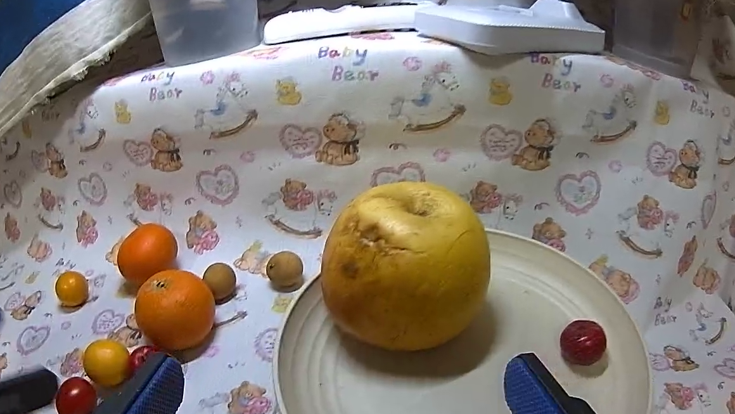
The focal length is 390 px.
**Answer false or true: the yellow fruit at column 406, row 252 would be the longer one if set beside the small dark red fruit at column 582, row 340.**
True

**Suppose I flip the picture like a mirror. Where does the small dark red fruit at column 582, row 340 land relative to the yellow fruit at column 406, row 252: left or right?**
Left

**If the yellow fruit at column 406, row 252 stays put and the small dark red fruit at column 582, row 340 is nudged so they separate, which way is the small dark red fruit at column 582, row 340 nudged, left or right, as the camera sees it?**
Right

